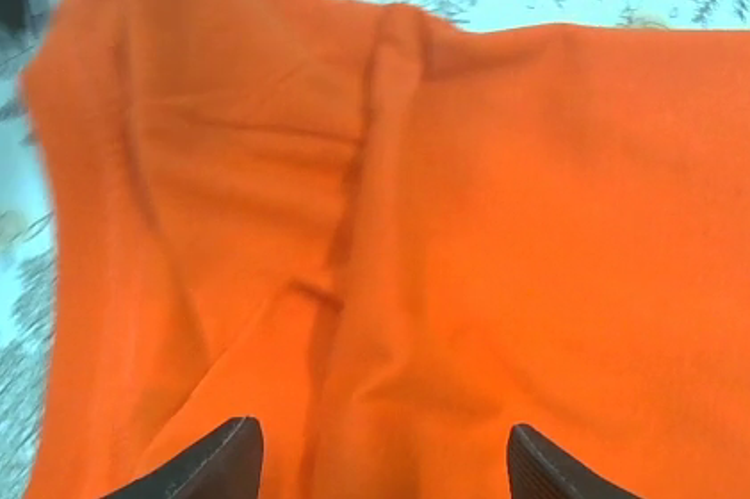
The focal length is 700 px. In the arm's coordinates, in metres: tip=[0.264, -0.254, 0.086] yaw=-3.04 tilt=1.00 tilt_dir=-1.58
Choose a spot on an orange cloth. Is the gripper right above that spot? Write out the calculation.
Orange cloth: pixel (382, 230)
Spot straight below the gripper: (360, 436)
Gap right in the image ≈ 0.008 m
Gap up in the image ≈ 0.057 m
Image right, in the arm's axes = (cos(yaw), sin(yaw)) = (cos(-3.04), sin(-3.04)) = (-0.995, -0.101)
Image up, in the arm's axes = (-sin(yaw), cos(yaw)) = (0.101, -0.995)
Move = gap right × image right + gap up × image up = 0.008 × (-0.995, -0.101) + 0.057 × (0.101, -0.995) = (-0.002, -0.058) m
New position = tip + move = (0.264, -0.254) + (-0.002, -0.058) = (0.262, -0.312) m
Length of the move = √((-0.002)² + (-0.058)²) = 0.058 m
Lined up (within 0.02 m)? 0.058 ≥ 0.02, so no
